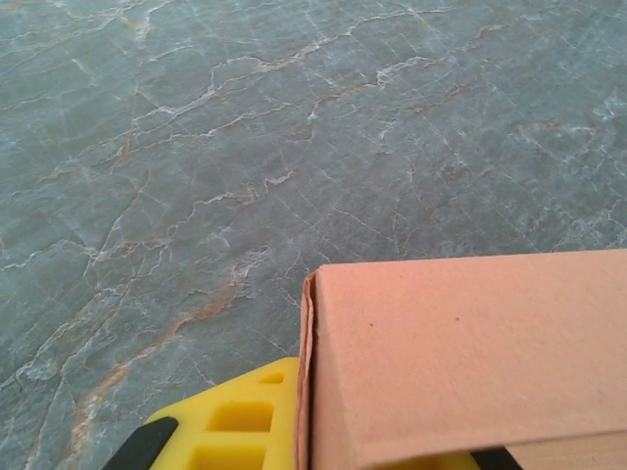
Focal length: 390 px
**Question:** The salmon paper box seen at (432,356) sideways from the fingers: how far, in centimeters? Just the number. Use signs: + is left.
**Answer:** -1.8

